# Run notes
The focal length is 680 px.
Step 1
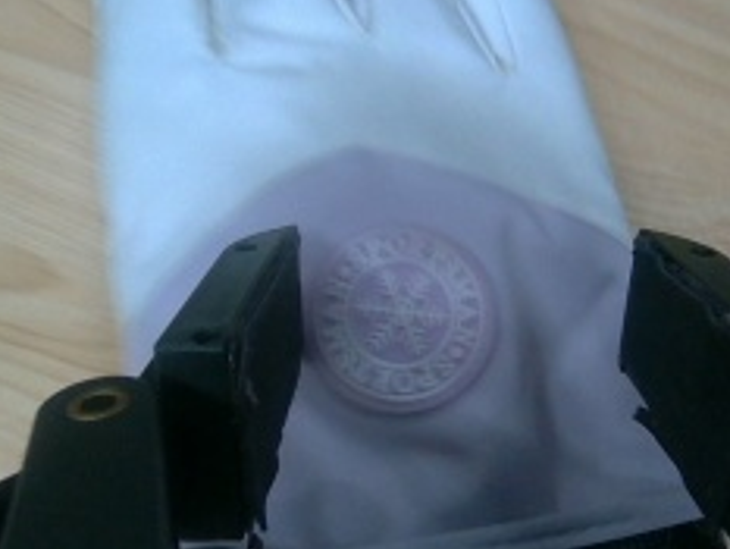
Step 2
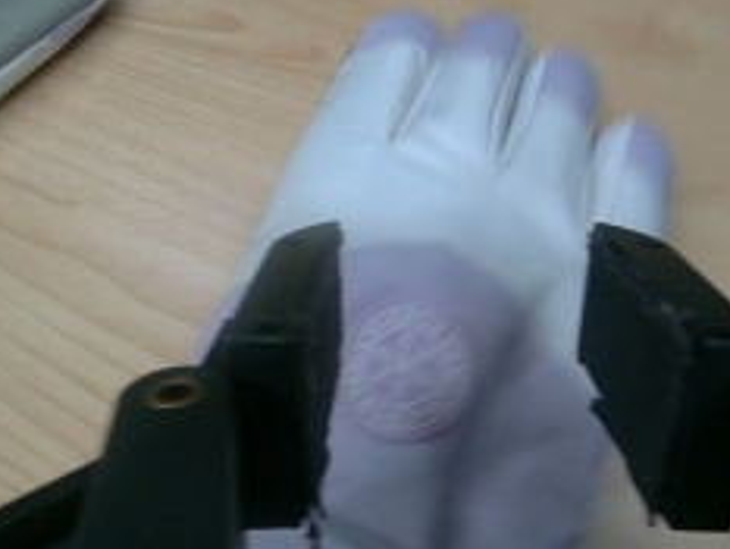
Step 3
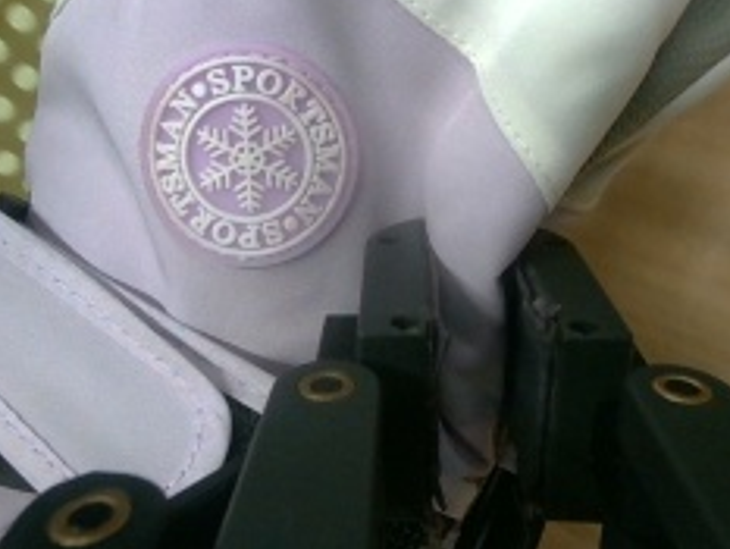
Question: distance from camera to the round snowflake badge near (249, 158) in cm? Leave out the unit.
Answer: 9.3

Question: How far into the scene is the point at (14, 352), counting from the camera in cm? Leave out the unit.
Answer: 9.5

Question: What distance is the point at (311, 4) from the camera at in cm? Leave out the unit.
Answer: 8.8

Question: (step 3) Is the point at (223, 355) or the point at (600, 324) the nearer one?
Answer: point at (600, 324)

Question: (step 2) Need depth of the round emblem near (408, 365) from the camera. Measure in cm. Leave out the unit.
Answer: 16.6

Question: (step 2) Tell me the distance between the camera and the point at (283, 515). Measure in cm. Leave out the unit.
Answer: 7.9

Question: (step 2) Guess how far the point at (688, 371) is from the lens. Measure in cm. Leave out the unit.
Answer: 7.0

